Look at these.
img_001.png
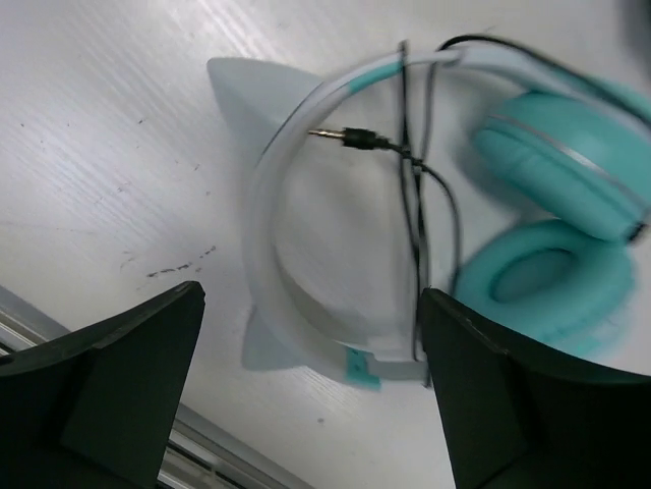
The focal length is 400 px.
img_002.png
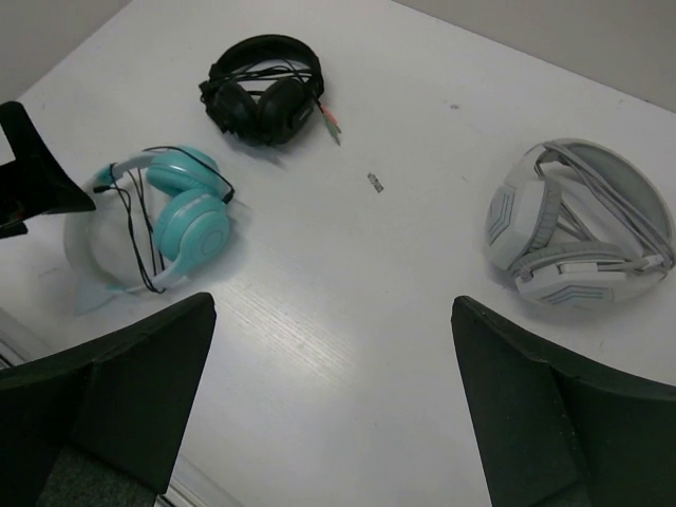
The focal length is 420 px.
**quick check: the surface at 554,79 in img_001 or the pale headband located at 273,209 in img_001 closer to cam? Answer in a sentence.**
Checking the surface at 554,79 in img_001 against the pale headband located at 273,209 in img_001, the one with less depth is the surface at 554,79 in img_001.

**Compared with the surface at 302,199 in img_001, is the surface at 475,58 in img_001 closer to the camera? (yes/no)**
yes

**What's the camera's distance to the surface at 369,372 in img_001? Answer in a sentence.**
From the look of it, the surface at 369,372 in img_001 is 23 centimetres from the camera.

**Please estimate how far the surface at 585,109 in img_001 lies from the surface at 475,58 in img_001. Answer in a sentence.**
Between the surface at 585,109 in img_001 and the surface at 475,58 in img_001, the distance is 5 centimetres.

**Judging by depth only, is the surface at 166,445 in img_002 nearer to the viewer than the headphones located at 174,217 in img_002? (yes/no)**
yes

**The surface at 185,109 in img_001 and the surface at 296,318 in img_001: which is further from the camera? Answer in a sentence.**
Seen from the camera, of the surface at 185,109 in img_001 and the surface at 296,318 in img_001 the further one is the surface at 296,318 in img_001.

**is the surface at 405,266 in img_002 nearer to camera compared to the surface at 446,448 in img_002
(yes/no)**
no

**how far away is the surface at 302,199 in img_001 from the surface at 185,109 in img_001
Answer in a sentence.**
The distance of the surface at 185,109 in img_001 from the surface at 302,199 in img_001 is about 7 centimetres.

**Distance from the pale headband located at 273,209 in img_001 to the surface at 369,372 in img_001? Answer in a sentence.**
distance from the surface at 369,372 in img_001 to the pale headband located at 273,209 in img_001 is roughly 11 centimetres

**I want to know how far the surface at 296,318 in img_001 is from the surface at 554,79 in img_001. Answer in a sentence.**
Measured point to point, the surface at 296,318 in img_001 and the surface at 554,79 in img_001 are 17 centimetres apart.

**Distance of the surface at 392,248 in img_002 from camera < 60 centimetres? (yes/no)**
yes

